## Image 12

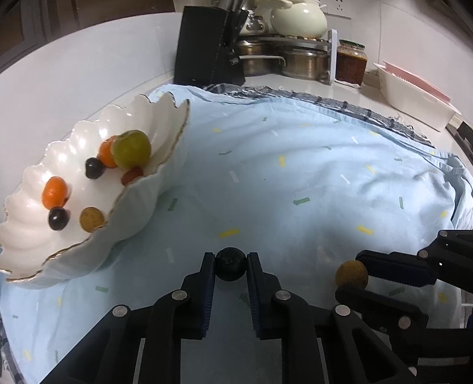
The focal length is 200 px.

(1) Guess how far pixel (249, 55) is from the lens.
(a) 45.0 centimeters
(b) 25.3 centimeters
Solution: a
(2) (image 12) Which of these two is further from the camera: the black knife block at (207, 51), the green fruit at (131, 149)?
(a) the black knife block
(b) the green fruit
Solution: a
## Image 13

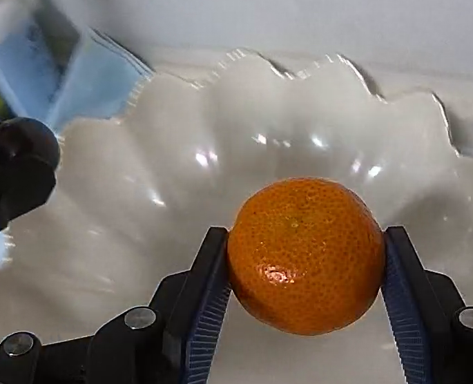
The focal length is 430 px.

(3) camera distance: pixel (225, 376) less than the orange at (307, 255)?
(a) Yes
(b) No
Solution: b
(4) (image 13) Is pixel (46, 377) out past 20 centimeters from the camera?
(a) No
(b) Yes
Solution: a
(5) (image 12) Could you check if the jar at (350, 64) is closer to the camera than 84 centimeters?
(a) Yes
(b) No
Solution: a
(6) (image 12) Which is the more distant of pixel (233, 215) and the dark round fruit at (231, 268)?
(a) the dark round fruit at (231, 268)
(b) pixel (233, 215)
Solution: b
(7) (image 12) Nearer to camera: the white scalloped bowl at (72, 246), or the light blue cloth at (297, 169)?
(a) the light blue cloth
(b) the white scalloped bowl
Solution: b
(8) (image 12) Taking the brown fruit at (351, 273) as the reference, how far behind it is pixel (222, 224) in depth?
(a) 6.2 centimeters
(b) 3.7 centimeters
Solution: a
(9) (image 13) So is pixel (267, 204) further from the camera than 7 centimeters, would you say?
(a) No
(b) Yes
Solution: b
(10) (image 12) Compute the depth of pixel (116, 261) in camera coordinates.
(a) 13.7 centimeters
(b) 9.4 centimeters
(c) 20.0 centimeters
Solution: a
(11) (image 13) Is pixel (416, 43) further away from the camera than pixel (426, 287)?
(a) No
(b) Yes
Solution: b
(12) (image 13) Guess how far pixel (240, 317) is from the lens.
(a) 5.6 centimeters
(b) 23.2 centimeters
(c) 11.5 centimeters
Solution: b
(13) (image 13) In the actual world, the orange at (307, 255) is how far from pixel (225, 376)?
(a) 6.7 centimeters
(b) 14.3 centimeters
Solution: b
